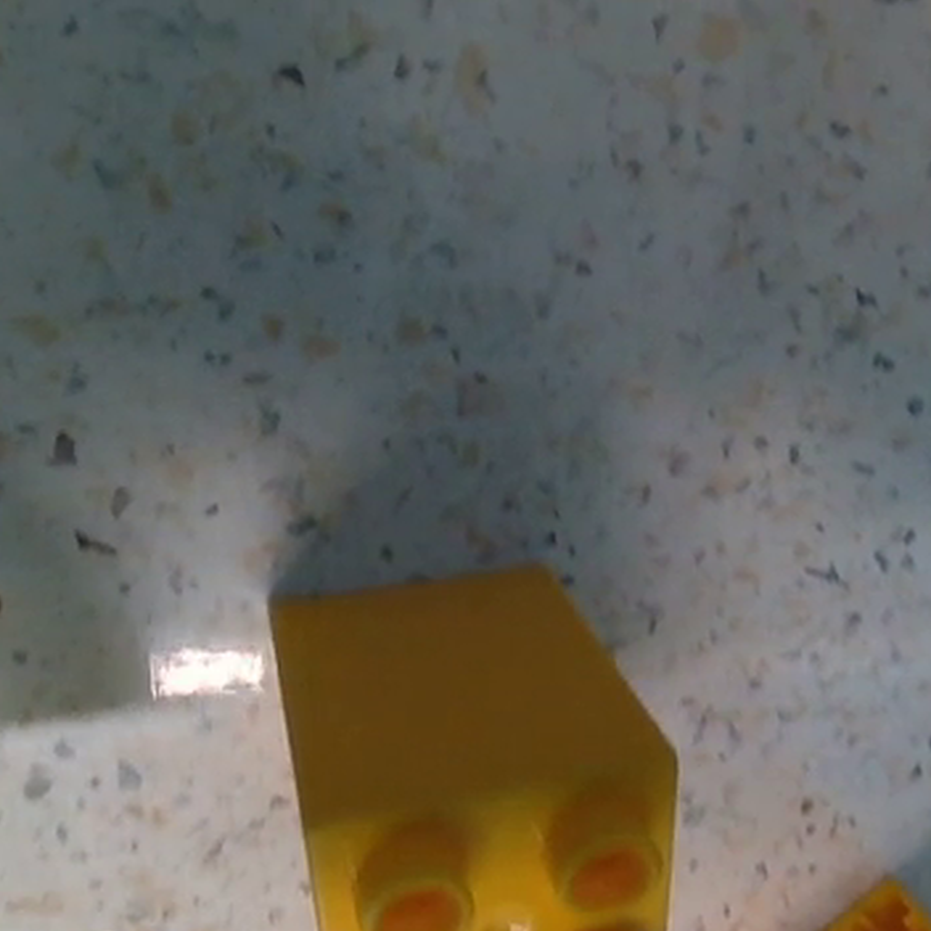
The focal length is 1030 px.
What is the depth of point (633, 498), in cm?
11.7
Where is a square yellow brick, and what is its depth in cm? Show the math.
Position in the image: (485, 818)
Endpoints: (307, 851), (676, 795)
Size in the image = sqrt((676 - 307)^2 + (851 - 795)^2) = 373 px
Physical size ≈ 3.1 cm
Depth = focal length * physical size / size in the image = 1030 * 3.1 / 373 = 8.6 cm
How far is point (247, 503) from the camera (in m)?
0.106
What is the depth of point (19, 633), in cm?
10.6
